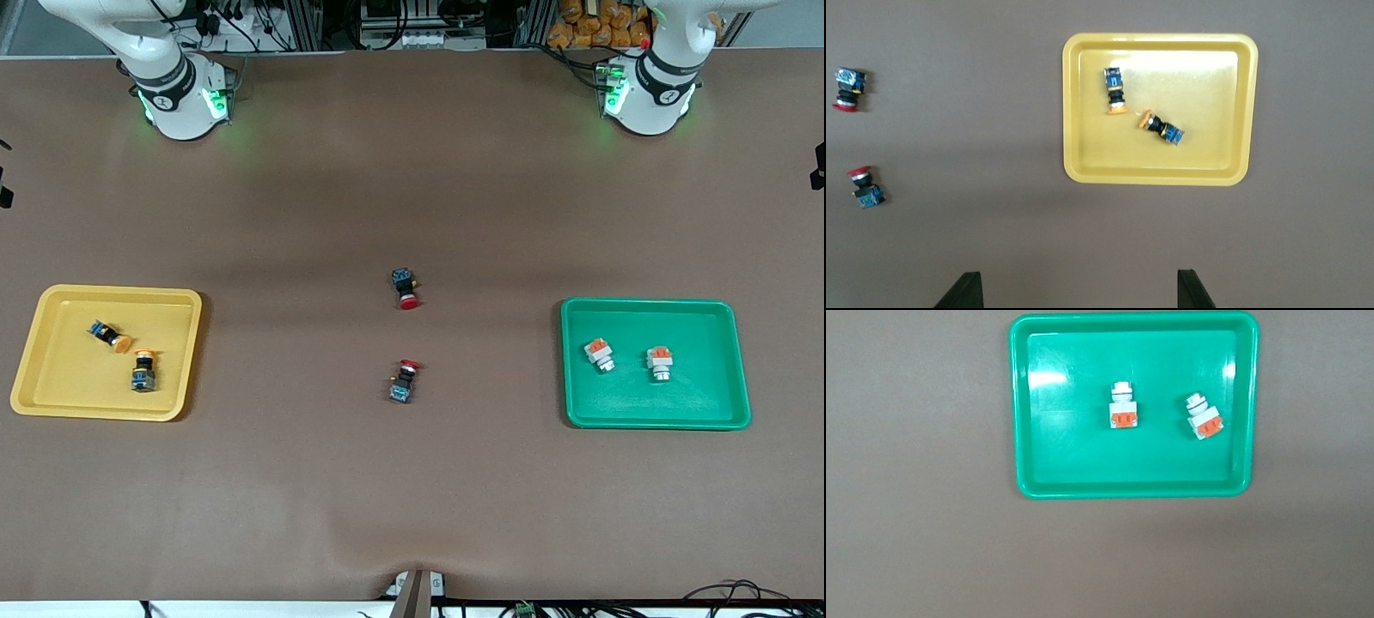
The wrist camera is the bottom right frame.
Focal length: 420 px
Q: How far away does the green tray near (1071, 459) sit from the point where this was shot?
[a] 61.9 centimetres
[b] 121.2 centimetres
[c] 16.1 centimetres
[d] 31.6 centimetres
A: [a] 61.9 centimetres
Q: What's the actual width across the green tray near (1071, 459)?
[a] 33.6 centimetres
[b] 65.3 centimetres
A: [a] 33.6 centimetres
